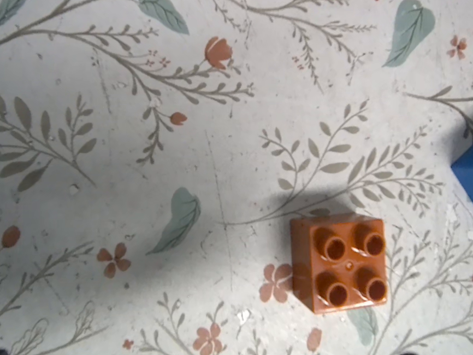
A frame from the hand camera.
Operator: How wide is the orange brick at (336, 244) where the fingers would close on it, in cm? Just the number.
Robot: 3.6
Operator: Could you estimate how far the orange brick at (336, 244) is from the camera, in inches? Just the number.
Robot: 5.5
